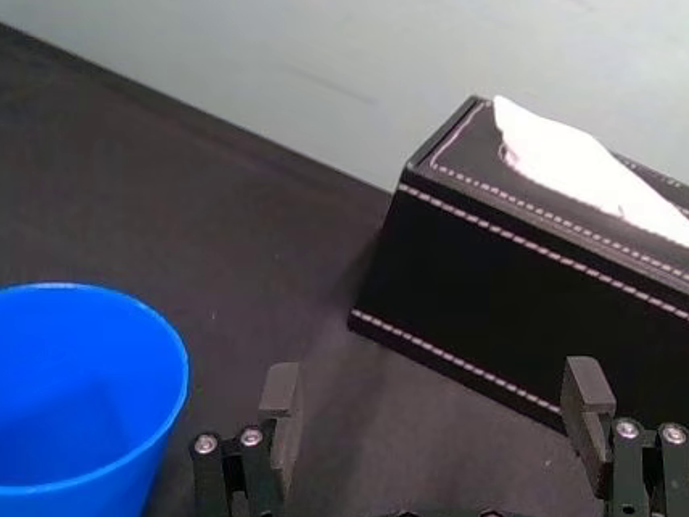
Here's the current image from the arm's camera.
> How far is pixel (45, 134) beyond pixel (325, 379) as seen from the camera in inches? Digits only.
3.9
> Farther one, pixel (108, 169) or pixel (670, 50)?
pixel (670, 50)
> What's the depth of pixel (140, 384) in this frame in inches? Digits only.
7.5
> Can you tell how far pixel (2, 144) is from the camera in inches? Digits only.
14.7
> If you stretched a string from pixel (45, 134) straight to pixel (140, 384), how long would it be in inches? Digits only.
10.3
